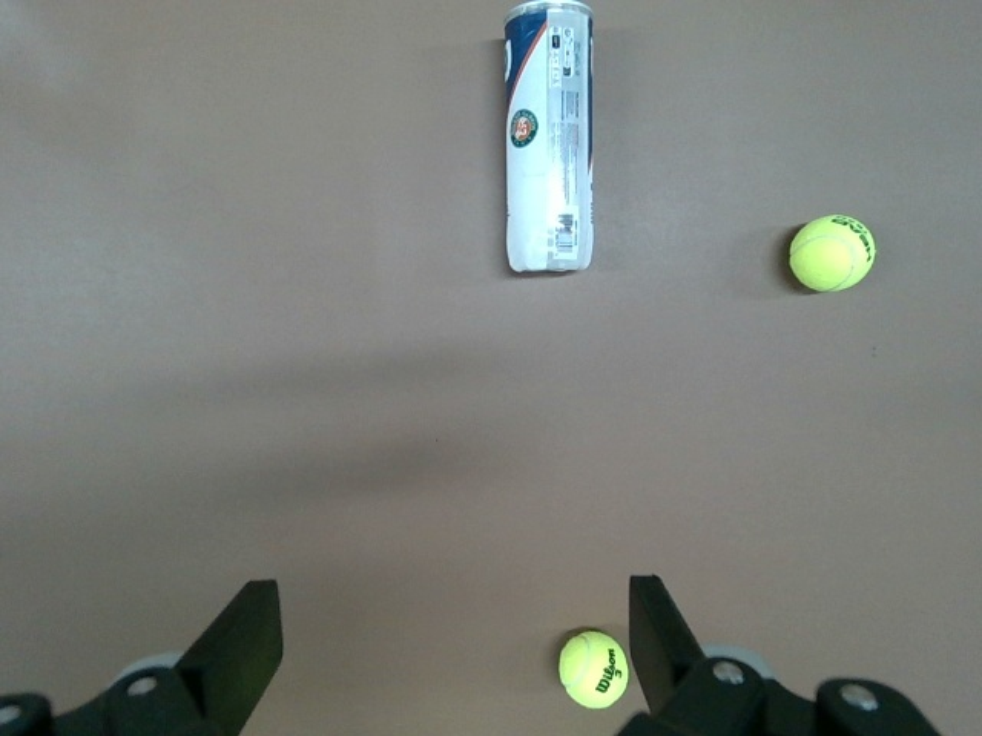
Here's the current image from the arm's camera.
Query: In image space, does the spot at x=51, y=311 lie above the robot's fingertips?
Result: Yes.
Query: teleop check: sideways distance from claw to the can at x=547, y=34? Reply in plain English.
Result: Roughly 0.055 meters to the right for the can at x=547, y=34.
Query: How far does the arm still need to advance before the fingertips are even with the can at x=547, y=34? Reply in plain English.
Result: 0.333 meters ahead.
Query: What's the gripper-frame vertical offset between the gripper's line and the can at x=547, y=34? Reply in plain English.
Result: Moving 0.286 meters up aligns it.
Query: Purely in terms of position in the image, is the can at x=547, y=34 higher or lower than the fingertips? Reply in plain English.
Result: In the image, the can at x=547, y=34 appears higher than the fingertips.
